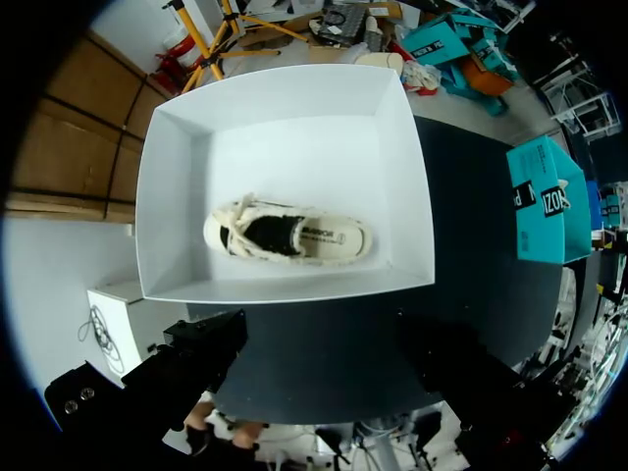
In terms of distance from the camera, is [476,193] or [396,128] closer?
[396,128]

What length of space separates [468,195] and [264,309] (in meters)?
0.463

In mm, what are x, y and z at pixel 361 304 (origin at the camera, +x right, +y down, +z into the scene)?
(73, 111, 345)

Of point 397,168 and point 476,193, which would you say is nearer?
point 397,168

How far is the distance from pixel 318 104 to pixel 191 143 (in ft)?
0.863

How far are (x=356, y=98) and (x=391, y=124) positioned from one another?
7.7 centimetres

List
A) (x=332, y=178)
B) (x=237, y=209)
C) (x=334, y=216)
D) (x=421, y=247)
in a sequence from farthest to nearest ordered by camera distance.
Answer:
(x=332, y=178) → (x=334, y=216) → (x=237, y=209) → (x=421, y=247)

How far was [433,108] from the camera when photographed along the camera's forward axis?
1.111m

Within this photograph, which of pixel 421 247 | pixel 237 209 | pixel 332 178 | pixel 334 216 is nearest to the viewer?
pixel 421 247

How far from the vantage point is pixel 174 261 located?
28.6 cm

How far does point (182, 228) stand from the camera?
0.315 m

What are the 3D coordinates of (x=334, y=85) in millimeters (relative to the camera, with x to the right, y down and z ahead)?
(22, -235, 250)

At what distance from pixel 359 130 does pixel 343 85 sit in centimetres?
10.4

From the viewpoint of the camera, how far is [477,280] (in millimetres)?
348

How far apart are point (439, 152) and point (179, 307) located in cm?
148.2

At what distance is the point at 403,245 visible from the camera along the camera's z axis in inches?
11.33

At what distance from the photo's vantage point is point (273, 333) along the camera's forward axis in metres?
0.343

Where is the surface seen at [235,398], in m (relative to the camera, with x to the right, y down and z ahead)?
(-0.192, 0.362, 0.344)

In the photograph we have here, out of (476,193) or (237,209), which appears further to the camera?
(476,193)

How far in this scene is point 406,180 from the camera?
0.826ft

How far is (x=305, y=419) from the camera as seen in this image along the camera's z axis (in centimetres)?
34.6

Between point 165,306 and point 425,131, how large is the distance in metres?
1.583

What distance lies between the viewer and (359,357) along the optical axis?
0.345 metres
